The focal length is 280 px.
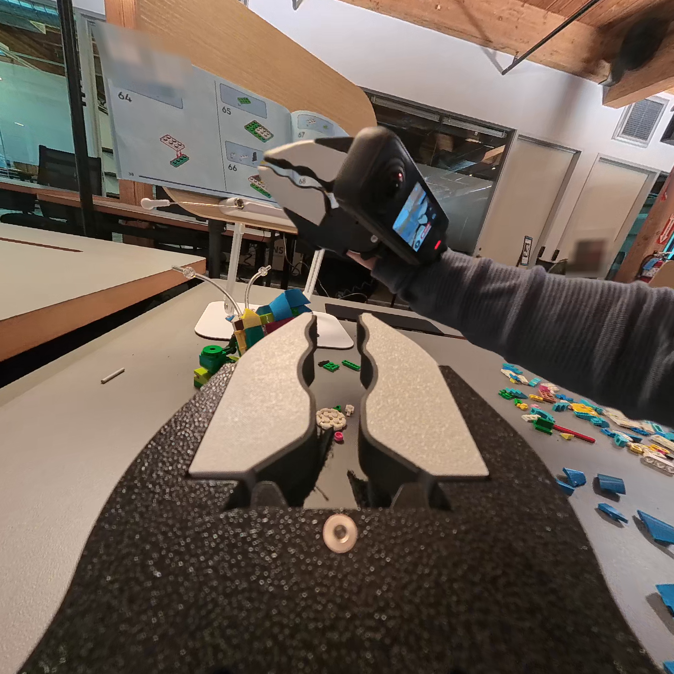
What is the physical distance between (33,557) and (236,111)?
40.6 cm

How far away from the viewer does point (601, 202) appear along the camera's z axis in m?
3.931

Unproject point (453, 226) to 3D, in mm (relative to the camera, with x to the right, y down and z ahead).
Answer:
(1635, -1555, 3984)

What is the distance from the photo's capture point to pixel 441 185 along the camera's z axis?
12.314 feet

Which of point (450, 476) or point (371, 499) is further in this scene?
point (371, 499)

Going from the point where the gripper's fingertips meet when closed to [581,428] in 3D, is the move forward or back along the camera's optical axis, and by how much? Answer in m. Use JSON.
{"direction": "forward", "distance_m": 0.189}

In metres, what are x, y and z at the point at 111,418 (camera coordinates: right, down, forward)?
(-0.167, 0.060, 0.209)

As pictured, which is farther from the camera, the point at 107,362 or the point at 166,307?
the point at 166,307

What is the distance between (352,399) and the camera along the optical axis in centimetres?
29.7

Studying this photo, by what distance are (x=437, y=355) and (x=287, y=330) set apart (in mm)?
405

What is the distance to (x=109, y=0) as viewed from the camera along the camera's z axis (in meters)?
1.967

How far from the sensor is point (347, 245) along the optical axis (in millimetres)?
240

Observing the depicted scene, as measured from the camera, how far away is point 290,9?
2.904 m

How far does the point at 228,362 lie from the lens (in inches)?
10.36

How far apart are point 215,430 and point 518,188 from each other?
4.910m

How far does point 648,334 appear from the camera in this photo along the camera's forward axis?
20.4 centimetres

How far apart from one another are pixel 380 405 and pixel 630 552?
0.245 m

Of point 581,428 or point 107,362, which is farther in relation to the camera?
point 581,428

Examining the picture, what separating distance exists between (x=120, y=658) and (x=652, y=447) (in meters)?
0.478

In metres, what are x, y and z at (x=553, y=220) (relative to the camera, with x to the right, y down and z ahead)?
(2.999, -1.618, 3.919)

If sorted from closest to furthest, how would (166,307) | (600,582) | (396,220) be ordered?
(600,582), (396,220), (166,307)

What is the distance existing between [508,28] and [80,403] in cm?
488.3

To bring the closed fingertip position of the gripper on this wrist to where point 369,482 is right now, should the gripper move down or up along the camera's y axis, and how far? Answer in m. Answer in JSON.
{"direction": "down", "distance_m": 0.112}

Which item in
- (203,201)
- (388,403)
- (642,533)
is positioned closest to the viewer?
(388,403)

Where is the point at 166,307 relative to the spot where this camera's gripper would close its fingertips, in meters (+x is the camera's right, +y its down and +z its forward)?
(-0.263, -0.036, 0.293)

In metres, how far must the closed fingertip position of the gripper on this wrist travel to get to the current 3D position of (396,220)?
0.083

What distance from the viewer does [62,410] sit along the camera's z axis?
0.682ft
